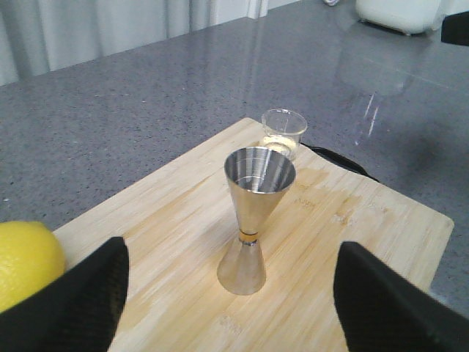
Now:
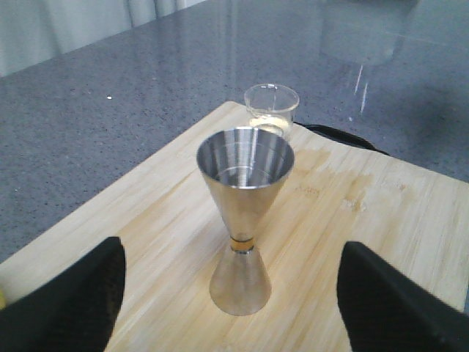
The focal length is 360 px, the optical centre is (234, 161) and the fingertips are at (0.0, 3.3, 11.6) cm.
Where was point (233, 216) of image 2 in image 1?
[245, 213]
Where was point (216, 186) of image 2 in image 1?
[236, 188]
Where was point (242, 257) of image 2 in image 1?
[247, 247]
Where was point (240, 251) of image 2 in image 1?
[246, 243]
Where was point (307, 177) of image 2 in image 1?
[306, 192]
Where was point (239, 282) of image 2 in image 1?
[242, 268]
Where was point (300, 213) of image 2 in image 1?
[297, 220]
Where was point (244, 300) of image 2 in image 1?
[244, 283]
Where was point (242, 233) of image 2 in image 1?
[249, 228]
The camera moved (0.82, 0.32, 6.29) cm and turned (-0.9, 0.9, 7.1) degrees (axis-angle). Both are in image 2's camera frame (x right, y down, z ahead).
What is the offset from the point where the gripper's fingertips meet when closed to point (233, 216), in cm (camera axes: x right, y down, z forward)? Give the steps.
Match in image 1: (245, 213)
Lens distortion: small
With the camera's turn undone = (245, 213) rotated by (0.9, -0.9, -7.1) degrees = (245, 206)
Disparity in x = 245 − 233 = 12 px
Pixels from centre = 245 − 234 = 11 px
Depth = (focal length × move right − pixels from centre × move ahead) ÷ disparity = (360 × 0.82 − 11 × 6.29) ÷ 12 = (295.2 − 69.19) ÷ 12 = 226.01 ÷ 12 = 18.8 cm
Right of the camera = (x − centre x) × depth ÷ focal length = (233 − 234) × 18.8 ÷ 360 = -0.1 cm
Down from the camera = (y − centre y) × depth ÷ focal length = (216 − 161) × 18.8 ÷ 360 = 2.9 cm
Offset = (right, down, depth) − fingertips = (-0.1, 2.9, 18.8) − (0.0, 3.3, 11.6) = (-0.1, -0.4, 7.2) cm
Between the fingers? no
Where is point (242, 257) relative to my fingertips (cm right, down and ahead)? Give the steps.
Match in image 1: (247, 247)
Lens distortion: small
With the camera's turn undone = (247, 247) rotated by (0.9, -0.9, -7.1) degrees = (251, 239)
Disparity in y = 239 − 257 = -18 px
Pixels from centre = 239 − 161 = 78 px
Depth = (focal length × move down − pixels from centre × move ahead) ÷ disparity = (360 × 0.32 − 78 × 6.29) ÷ (-18) = (115.2 − 490.62) ÷ (-18) = -375.42 ÷ (-18) = 20.9 cm
Right of the camera = (x − centre x) × depth ÷ focal length = (242 − 234) × 20.9 ÷ 360 = 0.5 cm
Down from the camera = (y − centre y) × depth ÷ focal length = (257 − 161) × 20.9 ÷ 360 = 5.6 cm
Offset = (right, down, depth) − fingertips = (0.5, 5.6, 20.9) − (0.0, 3.3, 11.6) = (0.5, 2.3, 9.3) cm
Between the fingers? no
